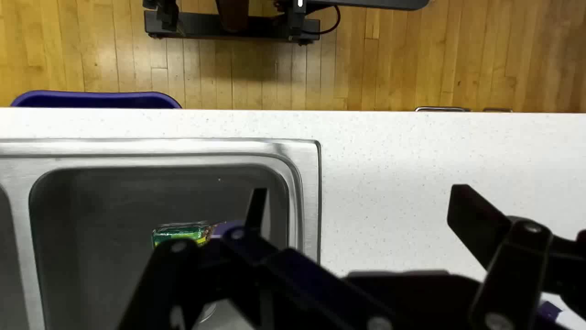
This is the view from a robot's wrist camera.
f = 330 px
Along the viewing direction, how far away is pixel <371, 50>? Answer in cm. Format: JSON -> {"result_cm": 142.0}
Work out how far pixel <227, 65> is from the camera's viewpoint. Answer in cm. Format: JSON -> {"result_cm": 134.3}
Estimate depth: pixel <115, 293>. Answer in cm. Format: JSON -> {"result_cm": 62.5}
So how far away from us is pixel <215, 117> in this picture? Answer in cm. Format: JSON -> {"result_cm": 47.1}
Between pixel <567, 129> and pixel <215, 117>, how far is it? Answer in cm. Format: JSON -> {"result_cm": 56.3}
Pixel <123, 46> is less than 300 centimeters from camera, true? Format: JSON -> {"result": true}
